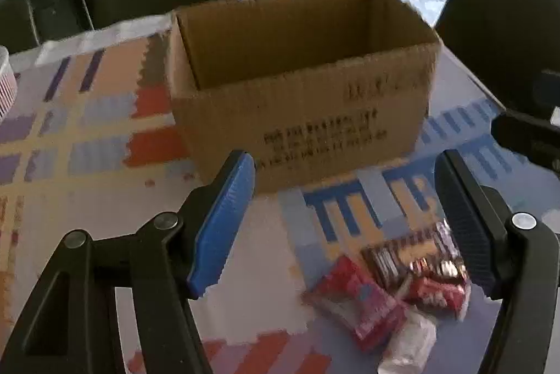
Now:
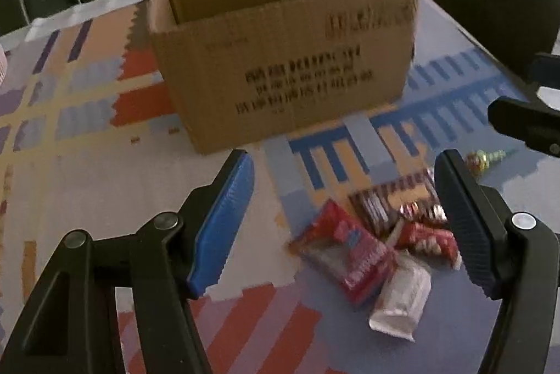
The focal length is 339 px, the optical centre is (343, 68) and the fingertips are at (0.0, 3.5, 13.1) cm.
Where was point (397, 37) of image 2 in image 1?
[413, 100]
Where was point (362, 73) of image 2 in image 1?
[377, 133]
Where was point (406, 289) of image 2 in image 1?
[413, 341]
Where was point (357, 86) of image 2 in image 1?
[371, 144]
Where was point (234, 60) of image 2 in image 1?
[253, 124]
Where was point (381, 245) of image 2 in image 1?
[390, 299]
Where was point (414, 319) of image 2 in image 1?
[419, 367]
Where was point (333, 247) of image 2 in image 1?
[345, 299]
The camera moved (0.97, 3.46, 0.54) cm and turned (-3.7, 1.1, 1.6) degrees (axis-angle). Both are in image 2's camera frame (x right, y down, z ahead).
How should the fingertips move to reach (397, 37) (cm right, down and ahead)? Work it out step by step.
Match in image 1: (413, 100)
Lens distortion: small
Without the rotation = (413, 100) rotated by (3.7, -1.1, -1.6) degrees = (407, 76)
Disparity in y = 76 - 37 = 39 px
Pixels from centre = 76 - 68 = 8 px
Depth = (focal length * move down - pixels from centre * move ahead) / disparity = (339 * 3.46 - 8 * 0.54) / 39 = (1172.94 - 4.32) / 39 = 1168.62 / 39 = 30.0 cm
Right of the camera = (x - centre x) * depth / focal length = (397 - 343) * 30.0 / 339 = 4.8 cm
Down from the camera = (y - centre y) * depth / focal length = (37 - 68) * 30.0 / 339 = -2.7 cm
Offset = (right, down, depth) - fingertips = (4.8, -2.7, 30.0) - (0.0, 3.5, 13.1) = (4.8, -6.2, 16.9) cm
Between the fingers? no
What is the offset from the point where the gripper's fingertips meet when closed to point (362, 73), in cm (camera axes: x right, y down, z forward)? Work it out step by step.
Match in image 1: (377, 133)
Lens distortion: small
Without the rotation = (377, 133) rotated by (3.7, -1.1, -1.6) degrees = (372, 110)
Disparity in y = 110 - 73 = 37 px
Pixels from centre = 110 - 68 = 42 px
Depth = (focal length * move down - pixels from centre * move ahead) / disparity = (339 * 3.46 - 42 * 0.54) / 37 = (1172.94 - 22.68) / 37 = 1150.26 / 37 = 31.1 cm
Right of the camera = (x - centre x) * depth / focal length = (362 - 343) * 31.1 / 339 = 1.7 cm
Down from the camera = (y - centre y) * depth / focal length = (73 - 68) * 31.1 / 339 = 0.5 cm
Offset = (right, down, depth) - fingertips = (1.7, 0.5, 31.1) - (0.0, 3.5, 13.1) = (1.7, -3.0, 18.0) cm
Between the fingers? no
